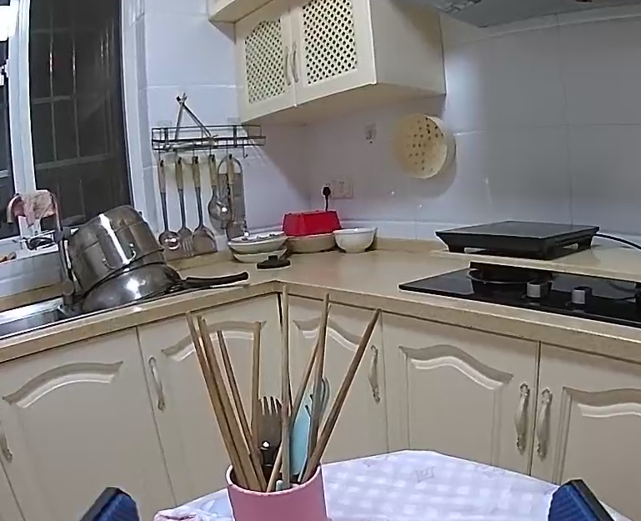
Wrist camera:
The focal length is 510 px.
how far away is point x=358, y=218 from the camera in this shot
Measure in meters.
Answer:
Approximately 2.03 metres
Determine whether point x=22, y=233 is positioned at a distance of less than 4 metres from the camera.
Answer:
Yes
Tell me how far it is between point x=408, y=134 and point x=399, y=158. Measure in meters.
Answer:
Approximately 0.10 metres
